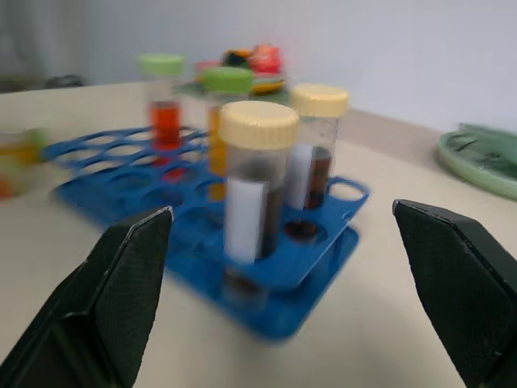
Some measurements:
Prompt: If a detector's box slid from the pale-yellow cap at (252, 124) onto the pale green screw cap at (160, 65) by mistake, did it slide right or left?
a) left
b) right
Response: a)

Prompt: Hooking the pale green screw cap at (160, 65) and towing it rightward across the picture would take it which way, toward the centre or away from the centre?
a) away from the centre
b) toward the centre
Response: b)

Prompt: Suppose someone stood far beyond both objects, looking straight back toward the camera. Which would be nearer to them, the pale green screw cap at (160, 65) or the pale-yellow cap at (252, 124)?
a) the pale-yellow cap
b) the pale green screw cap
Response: b)

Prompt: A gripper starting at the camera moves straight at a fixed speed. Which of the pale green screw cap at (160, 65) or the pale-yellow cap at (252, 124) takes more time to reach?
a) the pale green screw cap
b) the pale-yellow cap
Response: a)

